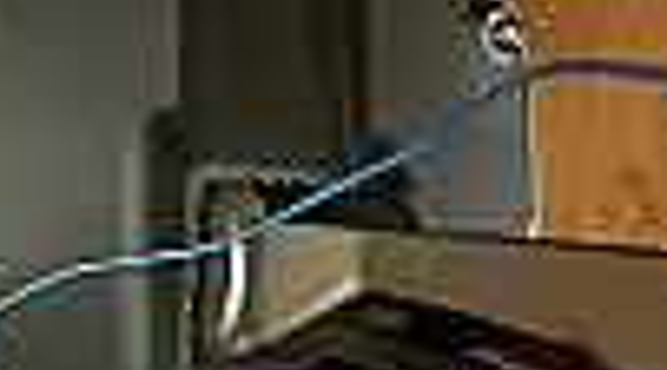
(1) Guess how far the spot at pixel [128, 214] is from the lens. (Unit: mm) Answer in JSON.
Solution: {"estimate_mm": 421}
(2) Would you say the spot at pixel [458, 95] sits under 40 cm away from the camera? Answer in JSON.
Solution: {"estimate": false}
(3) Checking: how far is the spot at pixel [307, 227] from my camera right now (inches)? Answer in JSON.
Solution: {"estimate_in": 13.9}
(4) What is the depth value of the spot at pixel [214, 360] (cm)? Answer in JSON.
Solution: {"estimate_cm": 46.7}
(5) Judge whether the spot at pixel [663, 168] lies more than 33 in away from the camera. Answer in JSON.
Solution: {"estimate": true}
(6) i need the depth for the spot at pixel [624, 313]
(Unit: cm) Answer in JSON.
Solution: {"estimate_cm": 19.9}
